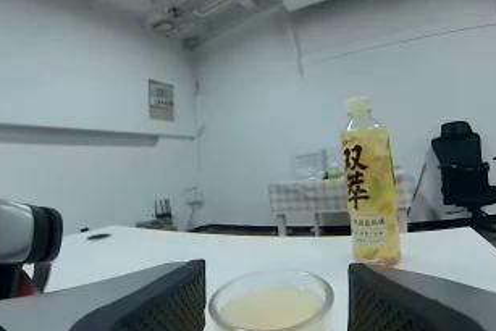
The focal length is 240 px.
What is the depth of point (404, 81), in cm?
246.1
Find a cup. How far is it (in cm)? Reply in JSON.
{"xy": [272, 318], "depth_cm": 8.8}
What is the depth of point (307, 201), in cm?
174.3
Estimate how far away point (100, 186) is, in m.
2.354
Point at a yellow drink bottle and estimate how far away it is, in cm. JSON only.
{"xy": [364, 141], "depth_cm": 26.2}
